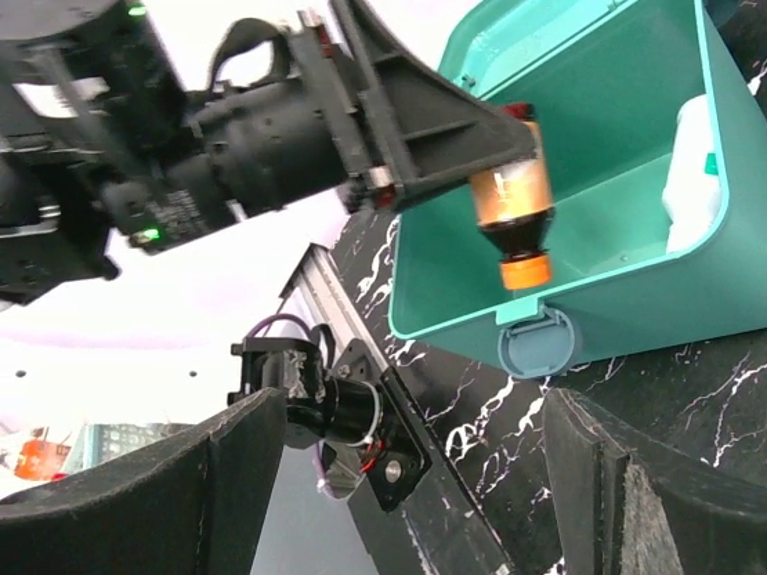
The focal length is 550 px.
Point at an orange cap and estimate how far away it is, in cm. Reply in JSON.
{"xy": [529, 272], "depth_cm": 30.8}
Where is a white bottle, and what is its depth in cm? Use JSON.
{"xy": [693, 192], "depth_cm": 31.5}
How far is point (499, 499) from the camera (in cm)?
41.0
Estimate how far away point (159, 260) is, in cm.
67.8
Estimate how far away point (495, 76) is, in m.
0.450
